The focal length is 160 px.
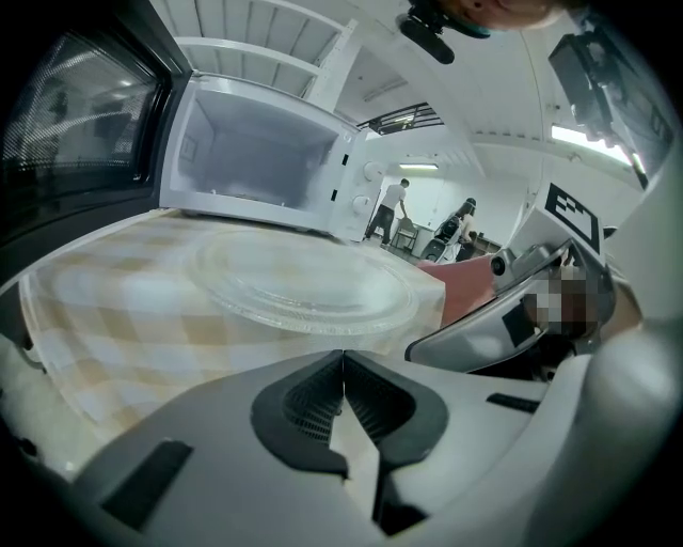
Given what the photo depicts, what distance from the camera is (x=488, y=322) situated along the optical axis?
0.07 m

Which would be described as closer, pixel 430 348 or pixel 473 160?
pixel 430 348

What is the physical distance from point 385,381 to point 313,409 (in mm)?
43

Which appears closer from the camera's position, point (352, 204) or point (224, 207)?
point (224, 207)

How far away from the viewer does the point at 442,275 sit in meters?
0.42

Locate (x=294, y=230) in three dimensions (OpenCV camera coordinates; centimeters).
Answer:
(-10.9, -10.1, 35.2)

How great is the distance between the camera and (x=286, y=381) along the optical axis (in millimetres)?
67

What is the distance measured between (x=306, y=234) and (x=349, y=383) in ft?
1.06

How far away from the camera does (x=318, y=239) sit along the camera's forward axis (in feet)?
1.16

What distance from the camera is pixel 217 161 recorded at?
0.34m

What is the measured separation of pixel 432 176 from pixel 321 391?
4.75m

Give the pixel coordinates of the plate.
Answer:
(304, 282)

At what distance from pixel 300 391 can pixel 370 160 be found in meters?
0.38

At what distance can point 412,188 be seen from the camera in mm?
3806

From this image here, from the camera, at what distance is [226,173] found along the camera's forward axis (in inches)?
14.84

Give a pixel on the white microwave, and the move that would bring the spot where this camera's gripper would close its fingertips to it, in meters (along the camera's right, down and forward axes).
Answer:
(257, 160), offset (-0.266, -0.402, 0.291)

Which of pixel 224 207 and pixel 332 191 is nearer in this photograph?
pixel 224 207

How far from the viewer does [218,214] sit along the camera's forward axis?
0.24 m

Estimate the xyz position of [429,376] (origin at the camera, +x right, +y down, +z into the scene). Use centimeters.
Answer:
(4.3, 5.1, 6.6)
